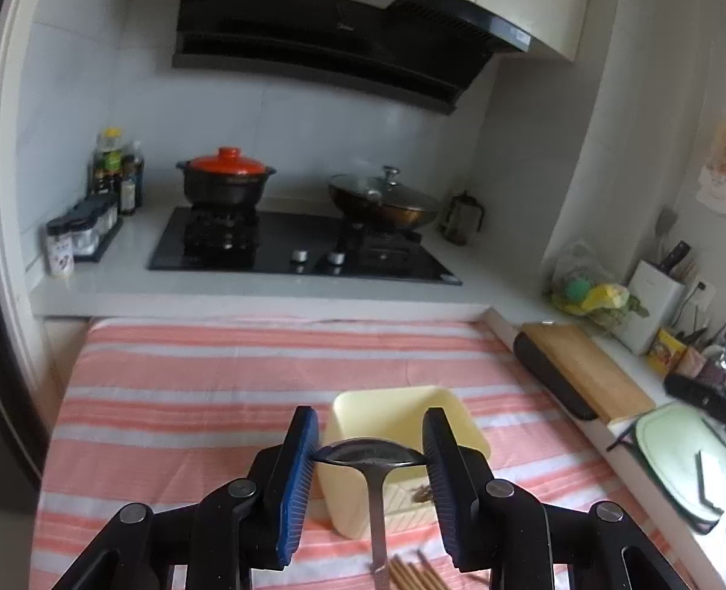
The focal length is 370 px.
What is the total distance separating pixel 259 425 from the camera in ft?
1.553

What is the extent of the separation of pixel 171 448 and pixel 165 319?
298mm

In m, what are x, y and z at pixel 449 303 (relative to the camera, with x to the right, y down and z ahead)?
(0.199, 0.019, 0.838)

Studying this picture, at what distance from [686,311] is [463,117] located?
39.24 inches

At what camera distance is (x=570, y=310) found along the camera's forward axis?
93.3 centimetres

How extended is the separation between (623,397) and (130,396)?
887 mm

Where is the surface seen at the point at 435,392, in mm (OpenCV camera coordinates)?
(91, 121, 447)

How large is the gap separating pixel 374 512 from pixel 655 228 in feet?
3.883

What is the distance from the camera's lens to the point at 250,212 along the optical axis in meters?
0.884

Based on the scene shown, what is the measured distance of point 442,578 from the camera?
32.5 centimetres

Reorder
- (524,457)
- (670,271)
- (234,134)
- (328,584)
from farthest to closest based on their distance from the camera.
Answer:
(234,134)
(670,271)
(524,457)
(328,584)

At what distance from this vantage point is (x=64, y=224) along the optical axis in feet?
1.750

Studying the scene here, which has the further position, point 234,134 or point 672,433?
point 234,134

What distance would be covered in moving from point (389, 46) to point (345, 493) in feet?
3.459

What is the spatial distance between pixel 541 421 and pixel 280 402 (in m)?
0.470

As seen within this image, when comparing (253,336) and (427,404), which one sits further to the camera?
(253,336)

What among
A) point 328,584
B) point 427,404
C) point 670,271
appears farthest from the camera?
point 670,271

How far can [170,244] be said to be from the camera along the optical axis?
775 millimetres

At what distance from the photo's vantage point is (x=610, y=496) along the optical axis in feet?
1.500

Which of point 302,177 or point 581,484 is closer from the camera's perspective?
point 581,484

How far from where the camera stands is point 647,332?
0.825 meters

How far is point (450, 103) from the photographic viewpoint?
1080 millimetres

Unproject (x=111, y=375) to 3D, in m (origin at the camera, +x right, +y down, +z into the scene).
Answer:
(-0.389, 0.116, 0.468)
